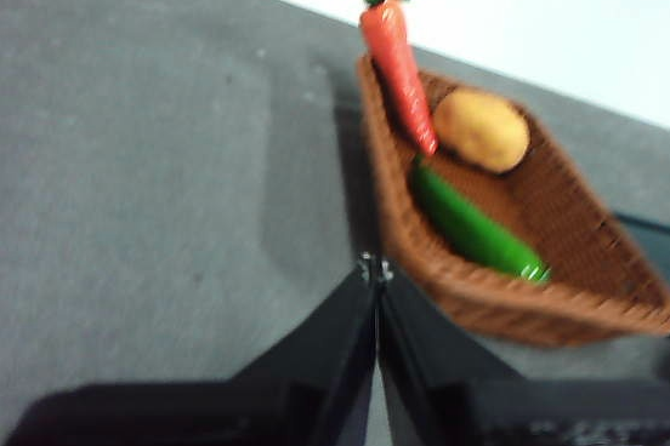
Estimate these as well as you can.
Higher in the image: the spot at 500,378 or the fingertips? The fingertips are higher in the image.
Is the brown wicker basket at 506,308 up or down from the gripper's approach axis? It's down.
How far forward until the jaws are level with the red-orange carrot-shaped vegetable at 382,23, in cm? 37.2 cm more.
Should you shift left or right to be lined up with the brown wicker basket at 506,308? The brown wicker basket at 506,308? right.
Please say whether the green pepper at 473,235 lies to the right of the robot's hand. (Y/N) Y
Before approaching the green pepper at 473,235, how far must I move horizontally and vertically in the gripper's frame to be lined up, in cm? Move the gripper 6.7 cm right and 10.7 cm down.
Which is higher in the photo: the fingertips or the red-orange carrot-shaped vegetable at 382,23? The red-orange carrot-shaped vegetable at 382,23 is higher in the photo.
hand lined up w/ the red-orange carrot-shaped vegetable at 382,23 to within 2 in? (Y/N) Y
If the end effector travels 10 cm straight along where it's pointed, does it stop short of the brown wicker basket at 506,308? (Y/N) Y
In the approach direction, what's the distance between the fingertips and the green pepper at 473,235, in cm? Roughly 22.3 cm ahead of the tips.
